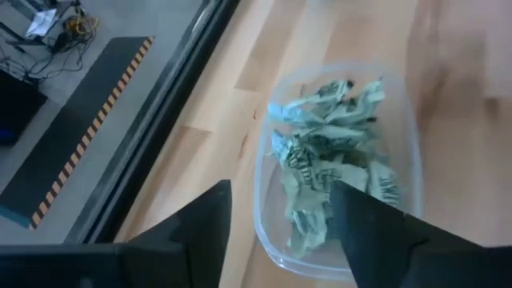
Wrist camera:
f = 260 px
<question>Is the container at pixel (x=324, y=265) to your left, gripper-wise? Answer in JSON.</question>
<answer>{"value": false}</answer>
